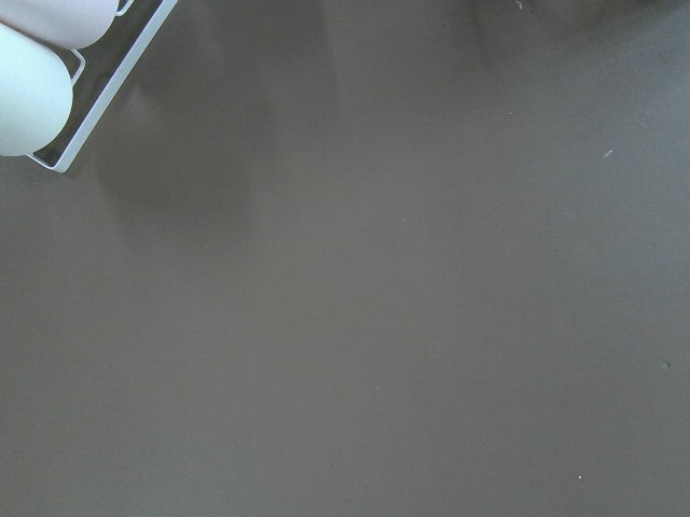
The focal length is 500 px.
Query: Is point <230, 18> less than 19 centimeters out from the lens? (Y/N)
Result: N.
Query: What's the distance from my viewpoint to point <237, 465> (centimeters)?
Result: About 38.4 centimeters.
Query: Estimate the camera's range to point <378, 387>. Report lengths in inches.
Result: About 15.1 inches.
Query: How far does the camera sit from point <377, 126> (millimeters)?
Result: About 391 millimeters.
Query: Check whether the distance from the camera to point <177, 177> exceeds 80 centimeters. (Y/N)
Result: N.
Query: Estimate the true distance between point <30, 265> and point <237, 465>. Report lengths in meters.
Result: About 0.224 meters.
